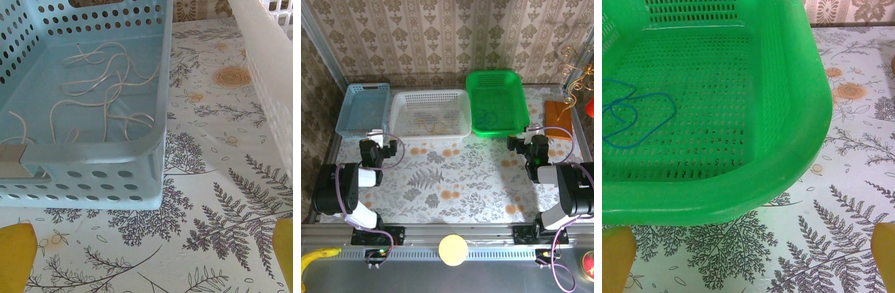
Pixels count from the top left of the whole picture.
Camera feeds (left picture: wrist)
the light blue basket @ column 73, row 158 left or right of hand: left
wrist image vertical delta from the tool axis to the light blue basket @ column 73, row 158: up: 0.021 m
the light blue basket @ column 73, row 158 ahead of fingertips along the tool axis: 0.023 m
